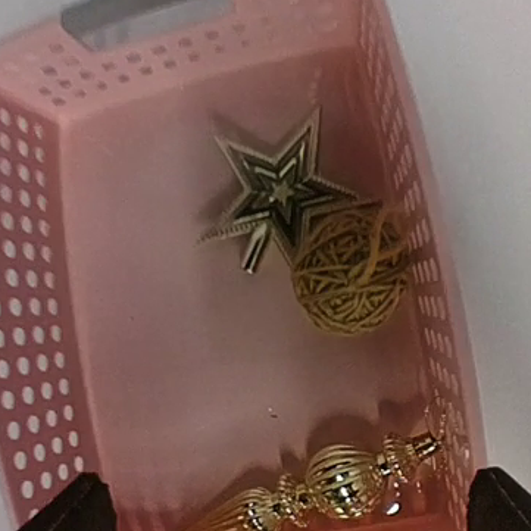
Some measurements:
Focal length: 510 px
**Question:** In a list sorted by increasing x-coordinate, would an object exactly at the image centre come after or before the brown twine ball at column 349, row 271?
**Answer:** before

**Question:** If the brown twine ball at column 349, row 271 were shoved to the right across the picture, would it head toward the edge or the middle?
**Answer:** the edge

